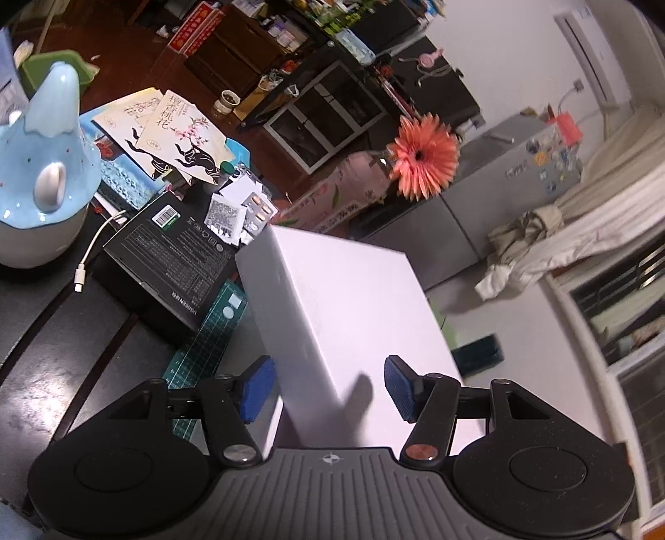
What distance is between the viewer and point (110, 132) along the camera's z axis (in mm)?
219

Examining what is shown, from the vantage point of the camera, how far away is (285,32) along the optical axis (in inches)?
48.61

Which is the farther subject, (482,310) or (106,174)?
(482,310)

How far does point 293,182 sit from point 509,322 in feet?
4.529

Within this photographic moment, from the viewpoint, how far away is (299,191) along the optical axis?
1.688 metres

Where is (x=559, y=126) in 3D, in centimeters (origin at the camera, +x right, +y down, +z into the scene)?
(123.6, -89.4, 116.1)

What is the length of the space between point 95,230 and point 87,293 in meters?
0.062

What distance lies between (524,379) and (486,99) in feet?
5.424

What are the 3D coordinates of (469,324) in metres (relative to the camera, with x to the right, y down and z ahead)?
(0.735, 0.178, 1.531)

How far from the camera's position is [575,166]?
1.196m

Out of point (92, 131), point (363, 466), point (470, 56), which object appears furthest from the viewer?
point (470, 56)

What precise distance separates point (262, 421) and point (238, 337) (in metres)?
0.129

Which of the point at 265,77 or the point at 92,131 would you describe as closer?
the point at 92,131

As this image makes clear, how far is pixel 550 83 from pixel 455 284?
5.235 feet

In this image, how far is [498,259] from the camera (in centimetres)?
145.4

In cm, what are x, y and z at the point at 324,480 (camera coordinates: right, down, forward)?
(-0.1, 3.7, 5.2)

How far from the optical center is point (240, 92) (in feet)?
4.673

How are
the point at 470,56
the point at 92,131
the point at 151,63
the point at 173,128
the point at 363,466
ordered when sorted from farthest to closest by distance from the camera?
the point at 470,56 → the point at 151,63 → the point at 173,128 → the point at 92,131 → the point at 363,466

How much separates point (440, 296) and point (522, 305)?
1.851 feet

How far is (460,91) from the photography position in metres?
1.477

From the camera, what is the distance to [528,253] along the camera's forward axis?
1318mm

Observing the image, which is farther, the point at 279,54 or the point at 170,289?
the point at 279,54

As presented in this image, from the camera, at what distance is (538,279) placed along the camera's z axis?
4.364 ft
